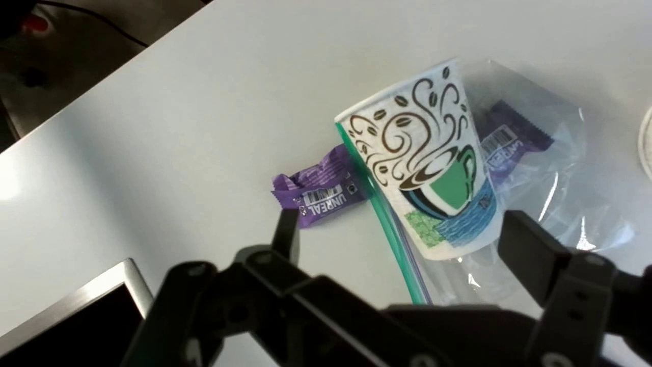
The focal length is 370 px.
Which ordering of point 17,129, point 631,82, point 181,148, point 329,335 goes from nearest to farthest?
1. point 329,335
2. point 631,82
3. point 181,148
4. point 17,129

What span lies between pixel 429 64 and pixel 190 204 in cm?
23.3

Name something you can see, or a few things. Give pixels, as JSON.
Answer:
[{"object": "clear bag", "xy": [550, 204]}]

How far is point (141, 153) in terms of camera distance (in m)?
0.338

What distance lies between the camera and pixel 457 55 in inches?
11.27

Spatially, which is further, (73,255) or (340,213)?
(73,255)

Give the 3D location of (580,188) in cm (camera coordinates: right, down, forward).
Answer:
(18.7, 0.2, 27.7)

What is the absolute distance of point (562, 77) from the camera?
0.275 metres

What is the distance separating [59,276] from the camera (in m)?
0.361

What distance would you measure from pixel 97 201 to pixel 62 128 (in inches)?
3.01

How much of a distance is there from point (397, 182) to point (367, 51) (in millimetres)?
122

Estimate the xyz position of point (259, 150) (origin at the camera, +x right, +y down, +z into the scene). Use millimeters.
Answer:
(-58, -29, 318)

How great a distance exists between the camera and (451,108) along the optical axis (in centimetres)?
22.2

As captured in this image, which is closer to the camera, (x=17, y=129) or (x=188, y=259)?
(x=188, y=259)

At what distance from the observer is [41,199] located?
360 millimetres

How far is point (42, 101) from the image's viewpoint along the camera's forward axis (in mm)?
1354

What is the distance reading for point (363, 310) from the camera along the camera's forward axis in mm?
86

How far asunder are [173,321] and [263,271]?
28 millimetres
